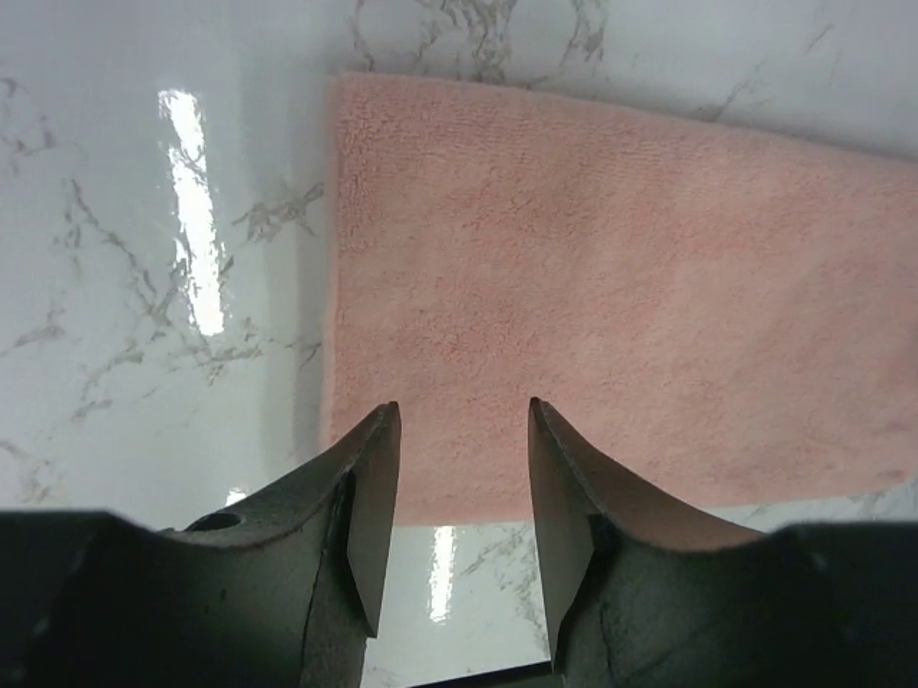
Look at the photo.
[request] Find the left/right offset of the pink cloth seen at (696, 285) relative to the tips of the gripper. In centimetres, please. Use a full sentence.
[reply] The arm's lateral step to align the jaws with the pink cloth is 10.2 centimeters right.
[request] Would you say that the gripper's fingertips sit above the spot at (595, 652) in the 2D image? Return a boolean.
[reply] True.
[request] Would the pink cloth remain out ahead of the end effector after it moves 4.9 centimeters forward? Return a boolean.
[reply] true
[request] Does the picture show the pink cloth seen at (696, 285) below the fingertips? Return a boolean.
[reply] False.
